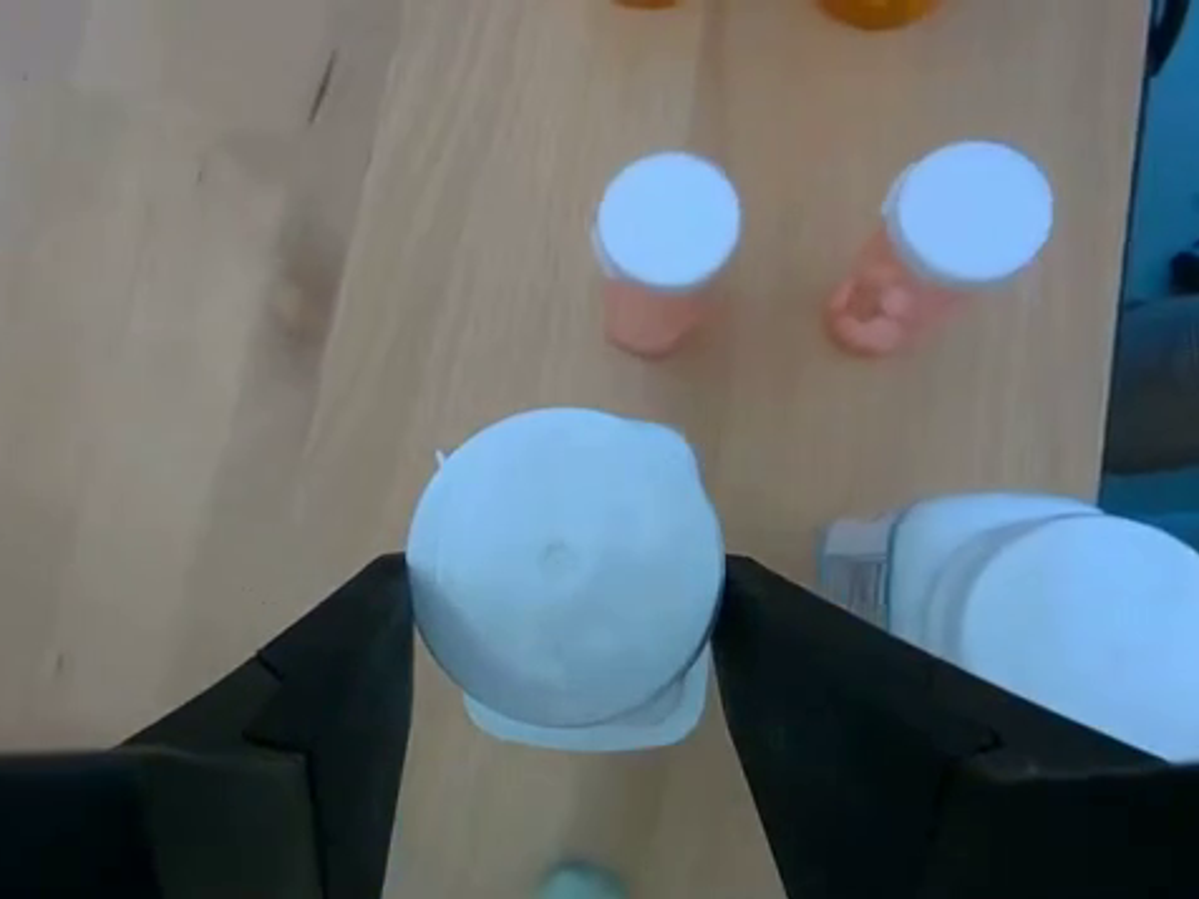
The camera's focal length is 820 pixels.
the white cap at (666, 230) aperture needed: 1 in
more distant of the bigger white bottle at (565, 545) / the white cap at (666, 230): the white cap
